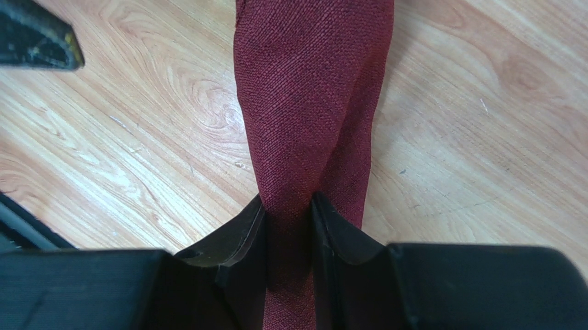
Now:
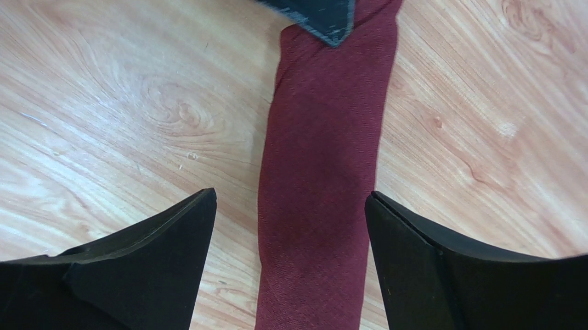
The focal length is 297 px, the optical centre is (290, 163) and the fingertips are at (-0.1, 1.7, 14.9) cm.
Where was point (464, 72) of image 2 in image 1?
out of view
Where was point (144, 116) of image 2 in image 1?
[194, 121]
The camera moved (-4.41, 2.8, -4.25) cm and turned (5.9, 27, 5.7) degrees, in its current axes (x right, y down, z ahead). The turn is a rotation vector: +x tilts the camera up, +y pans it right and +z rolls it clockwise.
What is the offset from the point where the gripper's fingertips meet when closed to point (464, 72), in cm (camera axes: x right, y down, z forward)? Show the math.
In image 1: out of view, so can't triangulate
Estimated depth ≈ 21.6 cm
Right of the camera ≈ 12.8 cm
Down from the camera ≈ -6.7 cm
Offset = (right, down, depth) - fingertips = (12.8, -6.7, 21.6) - (-0.1, 1.7, 14.9) = (12.9, -8.4, 6.7) cm
Would the fingertips close on that exact spot? no
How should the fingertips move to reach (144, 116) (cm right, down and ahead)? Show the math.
In image 1: (194, 121)
Lens distortion: small
Without the rotation = (194, 121) rotated by (-5.9, -27, -5.7) degrees = (-8, 165)
Disparity in x = -8 - 144 = -152 px
Pixels from centre = -8 - 290 = -298 px
Depth = (focal length × move right - pixels from centre × move ahead) / disparity = (297 × (-4.41) - (-298) × (-4.25)) / (-152) = (-1309.77 - 1266.5) / (-152) = -2576.27 / (-152) = 16.9 cm
Right of the camera = (x - centre x) × depth / focal length = (144 - 290) × 16.9 / 297 = -8.3 cm
Down from the camera = (y - centre y) × depth / focal length = (116 - 163) × 16.9 / 297 = -2.7 cm
Offset = (right, down, depth) - fingertips = (-8.3, -2.7, 16.9) - (-0.1, 1.7, 14.9) = (-8.2, -4.4, 2.0) cm
Would the fingertips close on that exact spot? no
